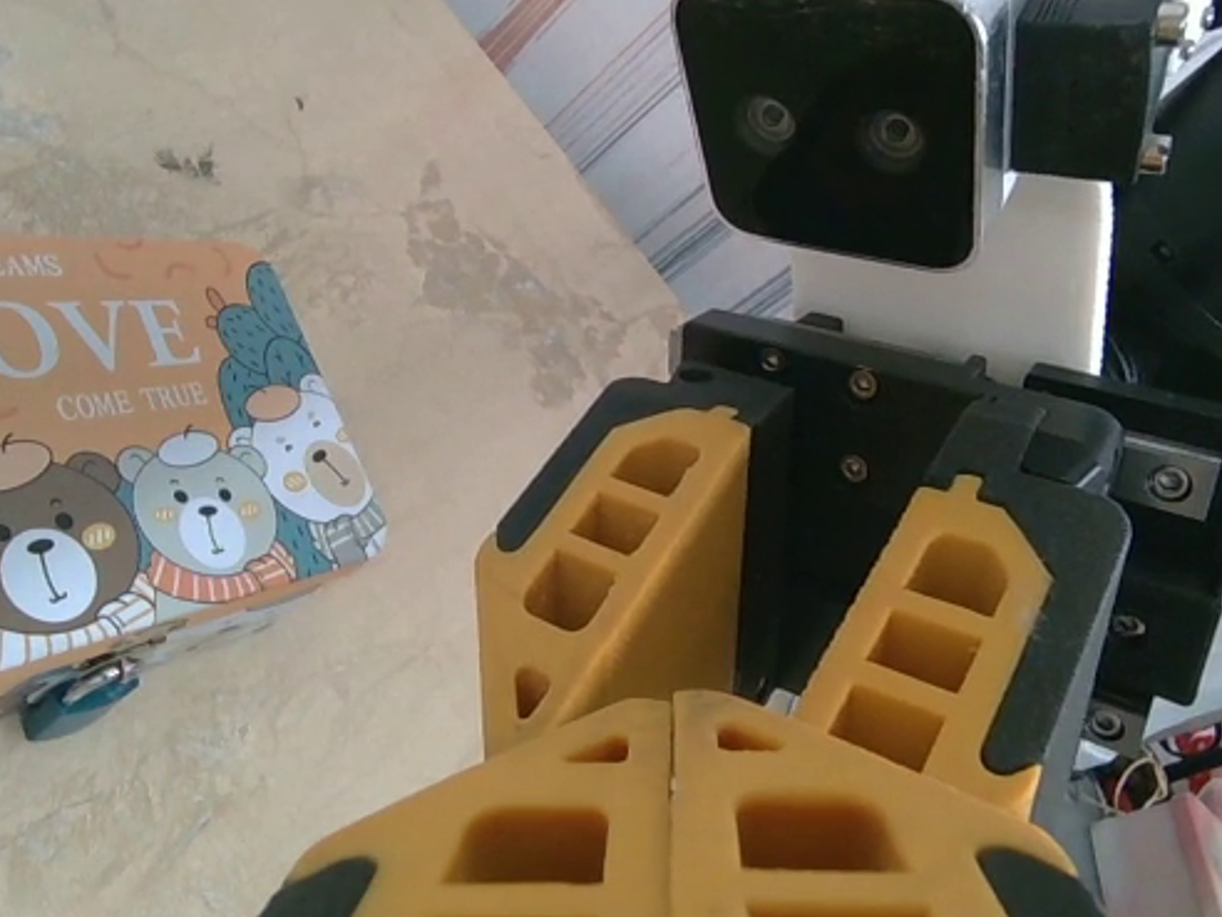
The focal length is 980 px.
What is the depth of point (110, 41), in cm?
46.2
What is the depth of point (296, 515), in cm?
31.7
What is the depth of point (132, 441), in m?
0.290
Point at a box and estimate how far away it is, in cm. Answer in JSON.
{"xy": [117, 468], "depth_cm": 28.2}
